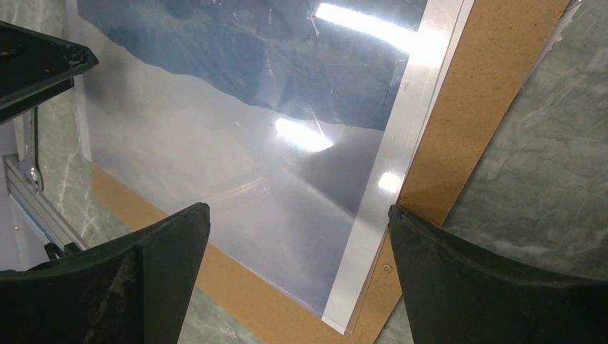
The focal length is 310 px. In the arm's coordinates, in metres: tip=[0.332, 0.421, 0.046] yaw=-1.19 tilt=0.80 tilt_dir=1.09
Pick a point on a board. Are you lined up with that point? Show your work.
Board: pixel (466, 107)
Going straight down, the gripper lands at: (325, 193)
Offset right in the image ~ 0.063 m
Offset up in the image ~ 0.049 m
Image right, in the arm's axes = (cos(yaw), sin(yaw)) = (cos(-1.19), sin(-1.19)) = (0.372, -0.928)
Image up, in the arm's axes = (-sin(yaw), cos(yaw)) = (0.928, 0.372)
Move = offset right * image right + offset up * image up = 0.063 * (0.372, -0.928) + 0.049 * (0.928, 0.372) = (0.069, -0.040) m
New position = tip + move = (0.332, 0.421) + (0.069, -0.040) = (0.401, 0.381) m
Distance to move = sqrt(0.069**2 + (-0.040)**2) = 0.080 m
Lined up (within 0.02 m)? 0.080 >= 0.02, so no
